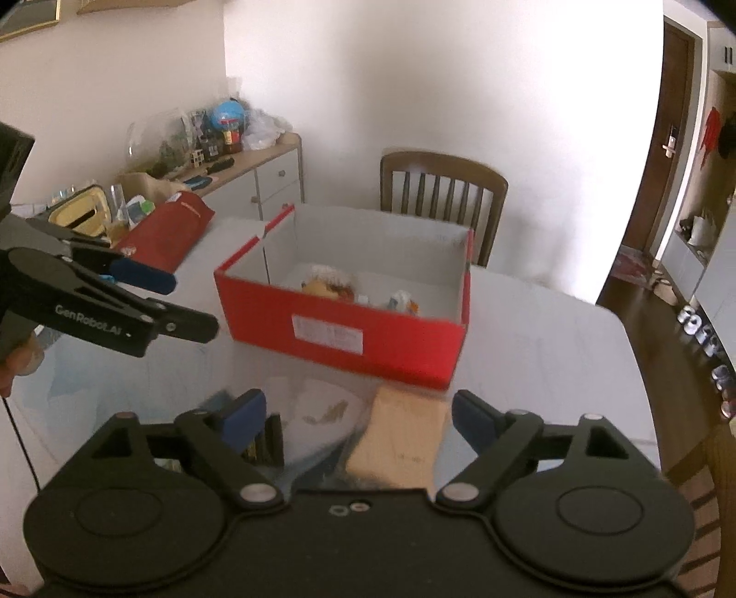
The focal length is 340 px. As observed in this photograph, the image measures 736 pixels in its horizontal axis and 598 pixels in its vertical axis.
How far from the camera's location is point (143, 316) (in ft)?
0.44

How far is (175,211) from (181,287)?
0.681 feet

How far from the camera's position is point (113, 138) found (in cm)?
72.8

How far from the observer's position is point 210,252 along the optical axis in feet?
1.97

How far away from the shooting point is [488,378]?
38.4 cm

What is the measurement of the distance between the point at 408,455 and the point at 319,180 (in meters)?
1.22

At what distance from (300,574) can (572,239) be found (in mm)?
1336

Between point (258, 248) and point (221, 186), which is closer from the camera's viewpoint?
point (258, 248)

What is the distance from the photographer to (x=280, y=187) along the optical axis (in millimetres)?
1166

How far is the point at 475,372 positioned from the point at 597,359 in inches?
7.96

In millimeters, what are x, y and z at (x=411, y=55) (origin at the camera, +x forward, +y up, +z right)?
(875, 839, 162)

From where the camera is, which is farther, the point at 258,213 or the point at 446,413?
the point at 258,213

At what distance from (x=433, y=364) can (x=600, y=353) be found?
28.6 cm

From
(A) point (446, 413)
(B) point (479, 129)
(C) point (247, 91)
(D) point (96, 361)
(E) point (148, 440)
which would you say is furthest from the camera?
(C) point (247, 91)

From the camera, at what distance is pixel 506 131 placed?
0.94 meters

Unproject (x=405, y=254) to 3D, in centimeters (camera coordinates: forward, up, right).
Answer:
(50.2, 8.8, 6.6)

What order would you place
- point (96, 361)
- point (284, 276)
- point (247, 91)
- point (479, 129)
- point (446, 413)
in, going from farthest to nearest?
point (247, 91), point (479, 129), point (284, 276), point (96, 361), point (446, 413)

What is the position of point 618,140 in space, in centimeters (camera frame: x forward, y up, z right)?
(77.4, 56.7, 84.4)

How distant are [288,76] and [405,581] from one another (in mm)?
1390

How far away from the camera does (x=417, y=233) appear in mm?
476

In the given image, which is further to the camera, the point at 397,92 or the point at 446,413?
the point at 397,92

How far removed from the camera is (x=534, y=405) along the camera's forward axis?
0.35 meters

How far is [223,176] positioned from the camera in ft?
2.91
